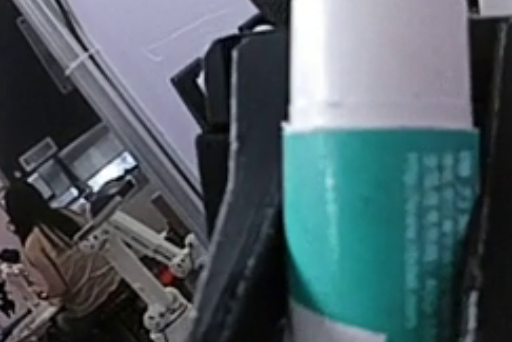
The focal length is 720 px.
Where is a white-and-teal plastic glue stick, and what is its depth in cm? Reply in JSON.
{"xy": [382, 140], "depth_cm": 7.2}
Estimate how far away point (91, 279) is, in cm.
335.5
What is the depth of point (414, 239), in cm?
7.1
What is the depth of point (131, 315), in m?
3.315
